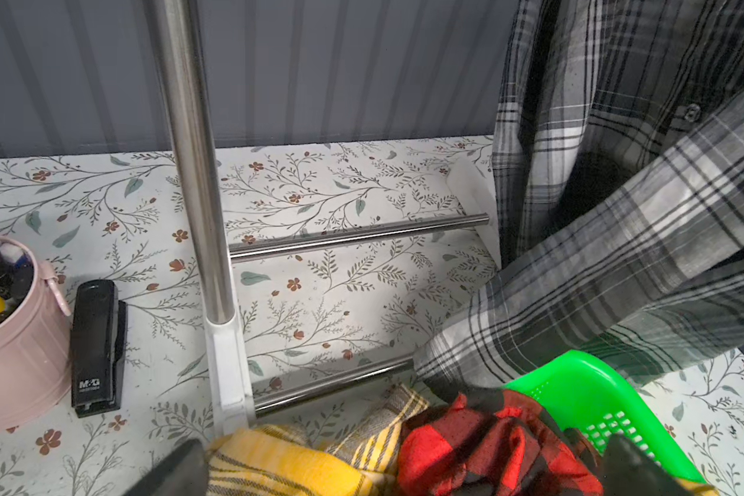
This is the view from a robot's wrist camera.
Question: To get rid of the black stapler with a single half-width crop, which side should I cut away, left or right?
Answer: Left.

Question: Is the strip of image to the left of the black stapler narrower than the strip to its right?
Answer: Yes.

